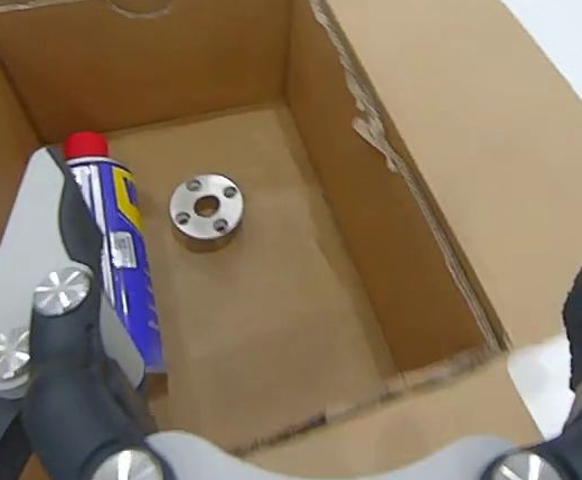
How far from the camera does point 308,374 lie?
1.319ft

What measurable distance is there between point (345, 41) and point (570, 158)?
0.523ft

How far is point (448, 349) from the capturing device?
313mm

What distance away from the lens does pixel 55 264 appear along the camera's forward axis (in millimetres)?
96

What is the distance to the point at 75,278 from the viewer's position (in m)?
0.092

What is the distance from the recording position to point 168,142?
0.478 m

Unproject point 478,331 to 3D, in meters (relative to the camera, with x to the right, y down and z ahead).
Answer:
(0.092, 0.047, 0.271)

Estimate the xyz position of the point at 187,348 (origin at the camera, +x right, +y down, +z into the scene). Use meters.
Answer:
(-0.074, 0.075, 0.408)

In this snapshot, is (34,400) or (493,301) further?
(493,301)

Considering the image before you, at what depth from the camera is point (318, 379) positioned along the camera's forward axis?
40.1 centimetres

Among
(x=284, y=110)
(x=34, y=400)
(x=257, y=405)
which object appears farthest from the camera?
(x=284, y=110)

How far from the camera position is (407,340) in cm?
36.9

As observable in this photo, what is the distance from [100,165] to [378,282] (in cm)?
21.4

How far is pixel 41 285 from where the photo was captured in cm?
9.2

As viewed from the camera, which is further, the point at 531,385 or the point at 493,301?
the point at 531,385

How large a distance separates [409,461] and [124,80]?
34.7 cm

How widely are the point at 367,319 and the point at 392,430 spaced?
0.595 feet

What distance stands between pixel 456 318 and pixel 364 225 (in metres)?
0.122

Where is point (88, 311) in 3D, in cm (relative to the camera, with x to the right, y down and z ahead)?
(-3.1, 1.1, 8.8)

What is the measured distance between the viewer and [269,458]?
236 mm

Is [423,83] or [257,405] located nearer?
[423,83]

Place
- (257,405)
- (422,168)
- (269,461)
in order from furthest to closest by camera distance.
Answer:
(257,405) > (422,168) > (269,461)

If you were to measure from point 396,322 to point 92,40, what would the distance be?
0.297 meters
